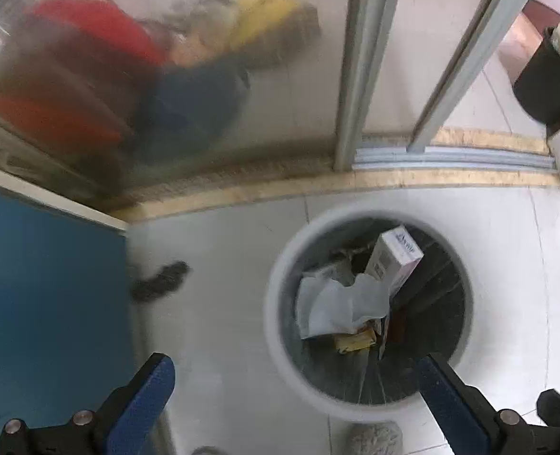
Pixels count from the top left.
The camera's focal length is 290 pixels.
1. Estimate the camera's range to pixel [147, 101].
35.7 centimetres
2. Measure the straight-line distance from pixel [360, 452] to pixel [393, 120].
65.5 centimetres
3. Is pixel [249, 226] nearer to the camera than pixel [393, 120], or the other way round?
pixel [393, 120]
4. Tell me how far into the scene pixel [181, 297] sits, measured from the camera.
59.2 centimetres
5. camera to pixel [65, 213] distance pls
33.8 centimetres
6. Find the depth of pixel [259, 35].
27.1 centimetres
